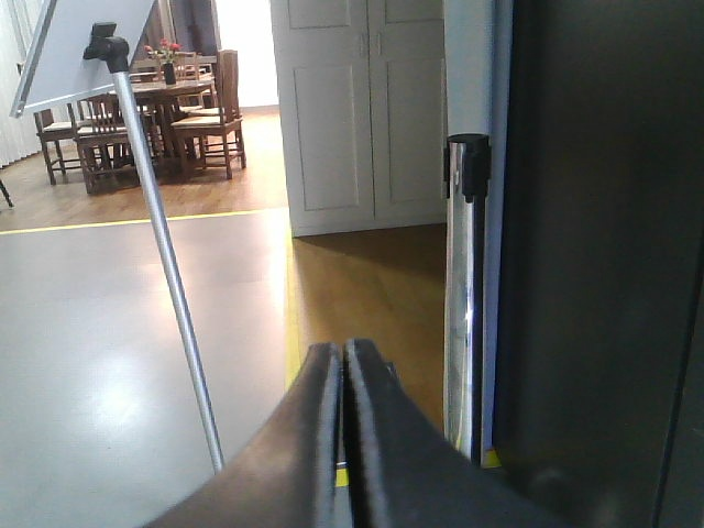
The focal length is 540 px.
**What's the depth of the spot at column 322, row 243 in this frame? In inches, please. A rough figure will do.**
Roughly 113 inches.

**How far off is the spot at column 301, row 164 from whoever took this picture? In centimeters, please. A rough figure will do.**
I'd say 290 centimeters.

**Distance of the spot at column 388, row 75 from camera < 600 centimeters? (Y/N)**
Y

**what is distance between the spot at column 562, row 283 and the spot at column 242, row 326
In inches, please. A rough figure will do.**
Roughly 56 inches.

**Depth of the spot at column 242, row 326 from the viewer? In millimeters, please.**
2135 millimeters from the camera.

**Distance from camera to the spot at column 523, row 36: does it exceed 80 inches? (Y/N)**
N

